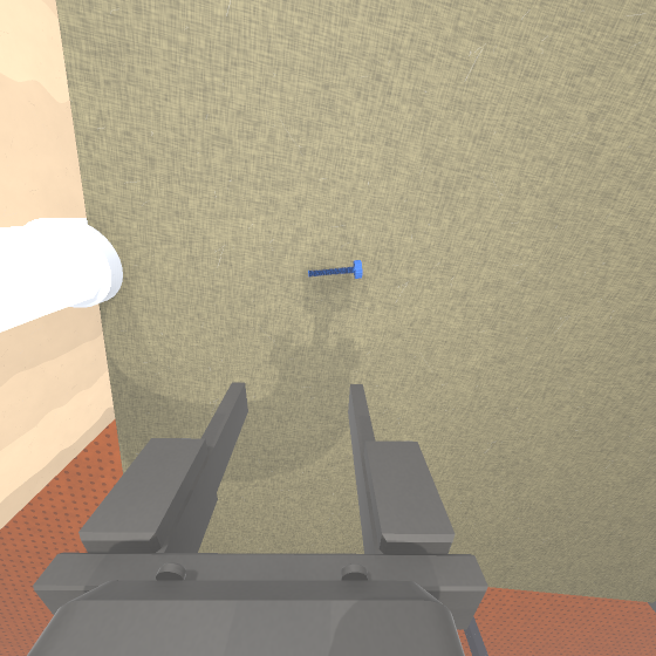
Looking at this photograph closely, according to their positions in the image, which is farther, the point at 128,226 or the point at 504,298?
the point at 504,298

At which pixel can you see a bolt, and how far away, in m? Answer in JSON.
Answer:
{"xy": [340, 271], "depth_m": 0.279}

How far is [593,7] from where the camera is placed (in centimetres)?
21.2

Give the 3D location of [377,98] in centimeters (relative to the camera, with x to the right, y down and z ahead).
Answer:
(4.4, -20.2, 23.3)

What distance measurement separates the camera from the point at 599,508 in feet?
1.50

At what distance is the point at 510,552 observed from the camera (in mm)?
504

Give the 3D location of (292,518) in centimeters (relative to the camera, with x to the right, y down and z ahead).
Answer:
(-6.2, 32.9, 45.6)

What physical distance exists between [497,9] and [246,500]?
64.5 cm

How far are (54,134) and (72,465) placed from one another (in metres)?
1.43

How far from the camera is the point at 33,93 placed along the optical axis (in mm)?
421

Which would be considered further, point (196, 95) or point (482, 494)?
point (482, 494)

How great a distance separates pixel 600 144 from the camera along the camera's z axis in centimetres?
24.9

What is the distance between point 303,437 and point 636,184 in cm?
47.2

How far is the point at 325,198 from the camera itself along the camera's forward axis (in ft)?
0.86

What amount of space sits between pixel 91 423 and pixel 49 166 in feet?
1.90

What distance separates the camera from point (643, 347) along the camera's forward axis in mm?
334

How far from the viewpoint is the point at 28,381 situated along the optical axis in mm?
494

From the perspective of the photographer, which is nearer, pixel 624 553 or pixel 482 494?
pixel 482 494
